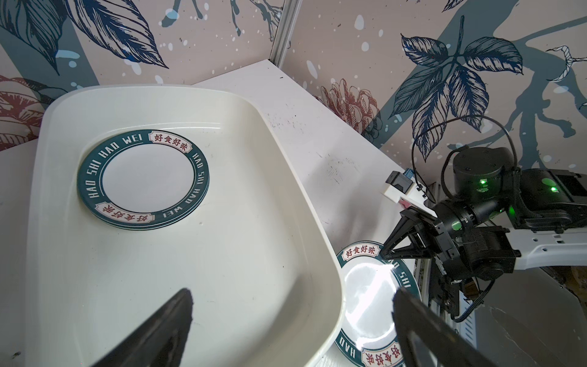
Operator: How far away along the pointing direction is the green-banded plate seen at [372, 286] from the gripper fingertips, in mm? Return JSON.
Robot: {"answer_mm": 188}
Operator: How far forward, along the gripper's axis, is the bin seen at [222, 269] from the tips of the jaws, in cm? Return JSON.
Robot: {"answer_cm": 17.6}
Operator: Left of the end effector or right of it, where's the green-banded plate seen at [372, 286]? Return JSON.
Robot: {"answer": "right"}
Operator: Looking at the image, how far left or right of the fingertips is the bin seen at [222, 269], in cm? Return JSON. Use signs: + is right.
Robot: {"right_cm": -10.9}
